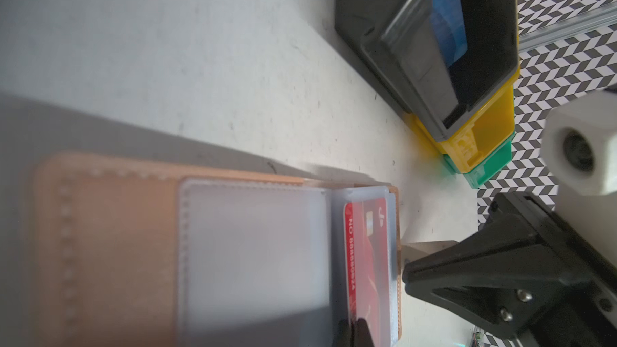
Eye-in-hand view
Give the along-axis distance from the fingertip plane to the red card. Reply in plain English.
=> Moving straight along its axis, the tool tip reaches the level of the red card after 2.1 cm.
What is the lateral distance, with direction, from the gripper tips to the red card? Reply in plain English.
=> Centering the tool tip on the red card calls for a sideways translation of 1.2 cm to the right.
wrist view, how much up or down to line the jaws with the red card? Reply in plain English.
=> From the hand camera's perspective, the red card is offset from the gripper centerline by 0.4 cm up.
